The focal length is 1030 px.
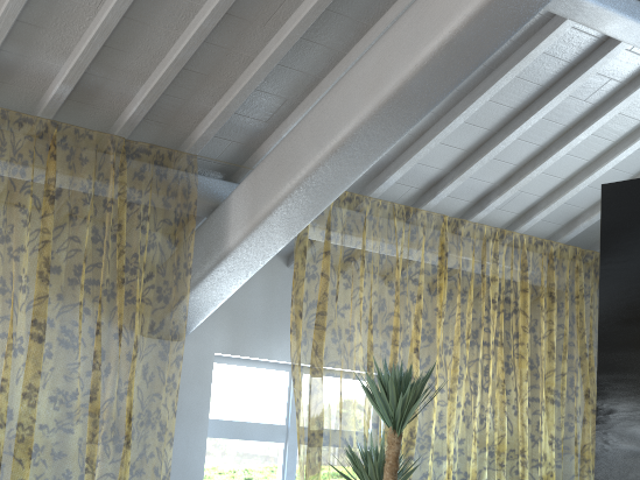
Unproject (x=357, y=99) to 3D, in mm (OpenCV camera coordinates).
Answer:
(169, -648, 4798)

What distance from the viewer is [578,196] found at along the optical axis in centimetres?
696

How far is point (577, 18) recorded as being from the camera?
4.98 meters

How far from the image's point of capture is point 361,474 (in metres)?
4.77

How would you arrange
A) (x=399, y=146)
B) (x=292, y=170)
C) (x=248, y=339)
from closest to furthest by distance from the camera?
(x=292, y=170), (x=399, y=146), (x=248, y=339)

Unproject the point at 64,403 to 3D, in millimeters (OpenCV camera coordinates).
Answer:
(-2563, 1648, 10211)

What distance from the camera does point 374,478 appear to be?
4728mm

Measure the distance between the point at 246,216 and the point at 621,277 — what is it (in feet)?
6.38

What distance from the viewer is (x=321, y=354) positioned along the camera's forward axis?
54.8ft

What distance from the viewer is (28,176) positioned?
10.2 meters

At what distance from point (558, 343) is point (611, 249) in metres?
9.19

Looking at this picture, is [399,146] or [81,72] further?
[399,146]

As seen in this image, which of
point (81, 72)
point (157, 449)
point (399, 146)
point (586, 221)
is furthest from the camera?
point (157, 449)

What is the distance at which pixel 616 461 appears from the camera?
5306mm

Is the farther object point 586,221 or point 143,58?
point 586,221

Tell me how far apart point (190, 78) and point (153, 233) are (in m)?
6.02

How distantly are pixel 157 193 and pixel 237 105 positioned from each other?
5.67 meters

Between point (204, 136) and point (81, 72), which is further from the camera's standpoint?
point (204, 136)

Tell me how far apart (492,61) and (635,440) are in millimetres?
2051

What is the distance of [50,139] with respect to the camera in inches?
410

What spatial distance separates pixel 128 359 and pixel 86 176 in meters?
1.93

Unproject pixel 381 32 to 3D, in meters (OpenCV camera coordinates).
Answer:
(0.30, -1.01, 5.05)

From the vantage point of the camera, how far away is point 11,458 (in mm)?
9557
